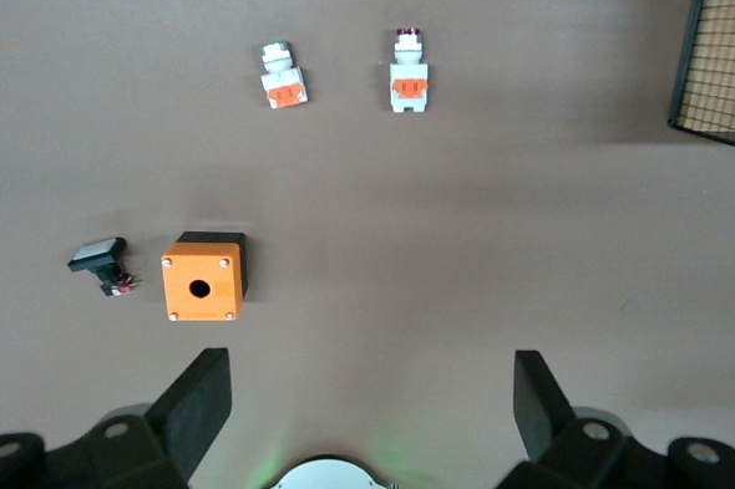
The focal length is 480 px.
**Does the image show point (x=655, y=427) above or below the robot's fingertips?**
below

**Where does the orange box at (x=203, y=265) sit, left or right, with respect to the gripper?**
left

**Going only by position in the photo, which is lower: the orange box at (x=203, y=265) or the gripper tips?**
the gripper tips

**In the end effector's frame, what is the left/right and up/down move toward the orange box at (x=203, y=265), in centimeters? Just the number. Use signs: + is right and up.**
(-19.6, -3.9)

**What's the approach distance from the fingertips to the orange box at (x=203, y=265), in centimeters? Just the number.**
33.0

